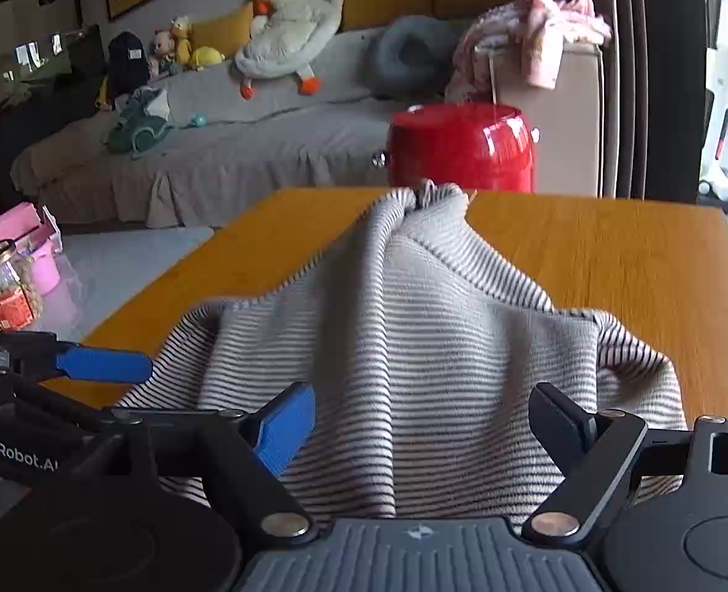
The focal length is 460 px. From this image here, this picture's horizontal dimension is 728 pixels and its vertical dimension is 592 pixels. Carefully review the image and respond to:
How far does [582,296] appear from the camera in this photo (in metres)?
0.29

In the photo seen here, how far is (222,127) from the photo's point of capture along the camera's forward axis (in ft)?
5.50

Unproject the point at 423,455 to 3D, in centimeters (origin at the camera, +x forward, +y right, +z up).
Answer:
(18.2, 2.4, -6.7)

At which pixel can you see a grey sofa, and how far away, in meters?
(199, 154), 1.390 meters

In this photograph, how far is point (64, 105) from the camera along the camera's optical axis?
7.012 feet

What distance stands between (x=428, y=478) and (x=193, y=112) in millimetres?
2184

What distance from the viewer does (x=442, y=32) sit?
1323 mm

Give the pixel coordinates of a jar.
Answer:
[11,289]

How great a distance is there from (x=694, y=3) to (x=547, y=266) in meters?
1.31

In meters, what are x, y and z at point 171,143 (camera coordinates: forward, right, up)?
(1.656, -0.787, 0.598)

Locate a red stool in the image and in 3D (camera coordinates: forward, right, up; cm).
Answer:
[460,149], at (65.8, 14.3, 22.2)

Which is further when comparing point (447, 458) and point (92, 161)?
point (92, 161)

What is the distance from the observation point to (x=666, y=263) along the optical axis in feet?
0.99

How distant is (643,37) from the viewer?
2.688 feet

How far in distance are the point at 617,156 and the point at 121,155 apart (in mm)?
1843

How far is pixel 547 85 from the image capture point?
2.553 feet

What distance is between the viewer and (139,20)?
207.1cm

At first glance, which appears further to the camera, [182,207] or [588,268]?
[182,207]

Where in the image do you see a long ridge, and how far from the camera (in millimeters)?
[414,309], 235 millimeters

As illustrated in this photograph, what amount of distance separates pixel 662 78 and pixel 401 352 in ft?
4.41

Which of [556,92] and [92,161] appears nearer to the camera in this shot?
[556,92]
